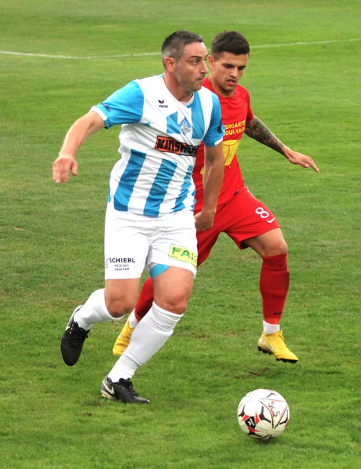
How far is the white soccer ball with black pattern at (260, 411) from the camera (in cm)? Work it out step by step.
Edge pixels: (236, 414), (290, 414)
True size ≈ 30.4 cm
Size in the image = 290 - 236 = 54 px
Focal length ≈ 1950 px
Depth = focal length * true size / size in the image = 1950 * 30.4 / 54 = 1097.8 cm
